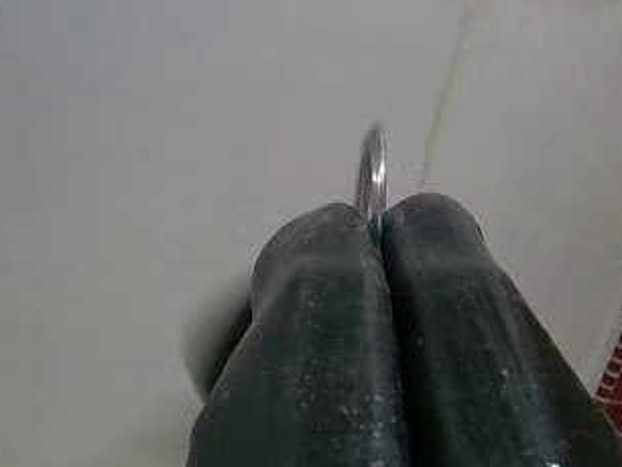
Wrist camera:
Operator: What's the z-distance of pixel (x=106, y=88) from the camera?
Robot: roughly 825 millimetres
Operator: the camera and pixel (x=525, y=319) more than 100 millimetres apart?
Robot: no
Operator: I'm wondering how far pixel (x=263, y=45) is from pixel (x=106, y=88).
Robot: roughly 165 millimetres
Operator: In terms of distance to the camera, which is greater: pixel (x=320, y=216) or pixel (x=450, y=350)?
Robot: pixel (x=320, y=216)
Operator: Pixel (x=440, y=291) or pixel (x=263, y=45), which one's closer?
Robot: pixel (x=440, y=291)
